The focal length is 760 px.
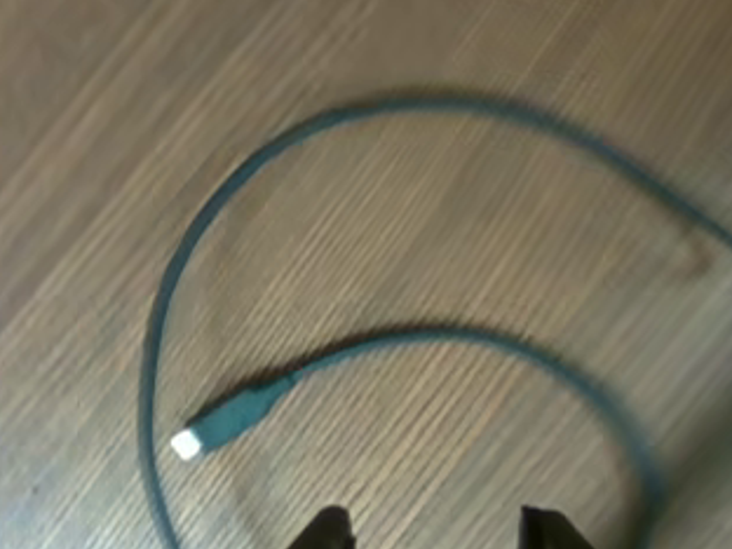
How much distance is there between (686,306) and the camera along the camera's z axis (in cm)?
22.1

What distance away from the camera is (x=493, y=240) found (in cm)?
22.9

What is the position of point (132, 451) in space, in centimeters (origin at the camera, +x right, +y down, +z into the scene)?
(-7.0, 5.4, 24.1)

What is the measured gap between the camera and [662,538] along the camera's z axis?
0.22 metres

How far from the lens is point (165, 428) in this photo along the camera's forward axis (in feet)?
0.79

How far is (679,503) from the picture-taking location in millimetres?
220

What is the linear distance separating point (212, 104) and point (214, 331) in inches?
2.77

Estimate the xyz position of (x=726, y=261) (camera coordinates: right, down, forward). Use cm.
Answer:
(10.9, -0.4, 22.0)

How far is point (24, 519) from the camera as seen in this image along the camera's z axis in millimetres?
245

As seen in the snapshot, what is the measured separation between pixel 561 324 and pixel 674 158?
0.06m

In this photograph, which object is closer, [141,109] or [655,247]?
[655,247]

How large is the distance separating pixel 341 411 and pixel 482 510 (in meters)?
0.05

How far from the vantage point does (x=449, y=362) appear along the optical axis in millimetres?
230

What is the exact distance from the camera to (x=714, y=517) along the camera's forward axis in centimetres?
21.9

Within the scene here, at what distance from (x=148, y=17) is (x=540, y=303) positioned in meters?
0.15

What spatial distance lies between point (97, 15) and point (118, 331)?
9.9 cm

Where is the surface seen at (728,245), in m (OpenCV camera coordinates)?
(0.110, -0.009, 0.220)

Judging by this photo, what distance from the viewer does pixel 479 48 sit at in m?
0.23

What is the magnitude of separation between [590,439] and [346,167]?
0.11 m

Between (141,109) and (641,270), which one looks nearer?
(641,270)
